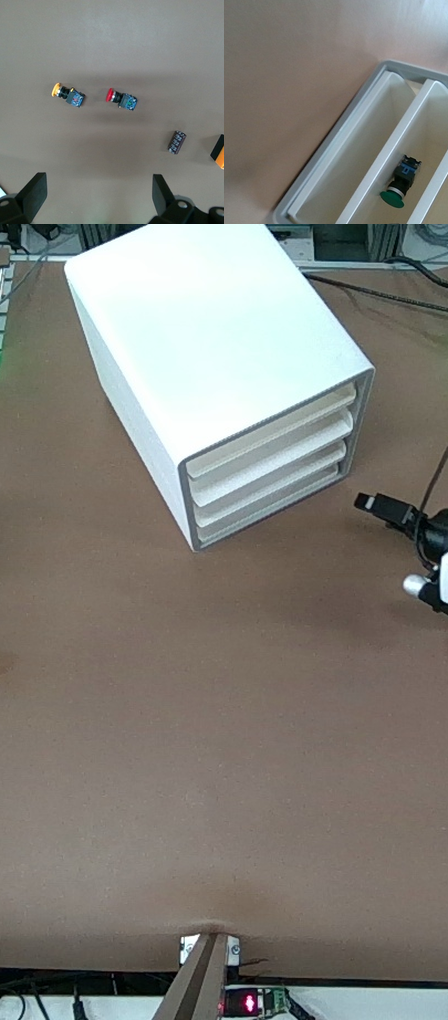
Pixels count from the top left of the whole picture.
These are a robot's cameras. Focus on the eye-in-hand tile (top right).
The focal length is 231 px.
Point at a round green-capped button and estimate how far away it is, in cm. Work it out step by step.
Location: (401, 180)
Opposite edges: (389, 204), (411, 157)
Span in pixels = √((411 - 389)² + (204 - 157)²) = 52 px
Real span ≈ 8.2 cm
Distance = focal length · real span / span in pixels = 231 · 8.2 / 52 = 36.4 cm
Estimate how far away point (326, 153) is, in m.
0.31
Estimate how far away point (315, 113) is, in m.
0.28
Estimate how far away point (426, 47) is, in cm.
48.3
